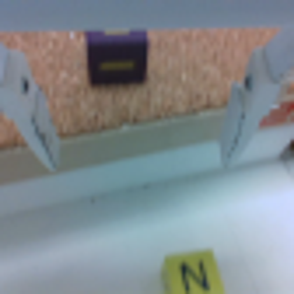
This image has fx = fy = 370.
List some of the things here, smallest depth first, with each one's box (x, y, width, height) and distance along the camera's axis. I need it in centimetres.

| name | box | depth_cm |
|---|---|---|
| purple block | [88, 32, 59, 52] | 20.9 |
| yellow letter block | [164, 252, 60, 42] | 24.6 |

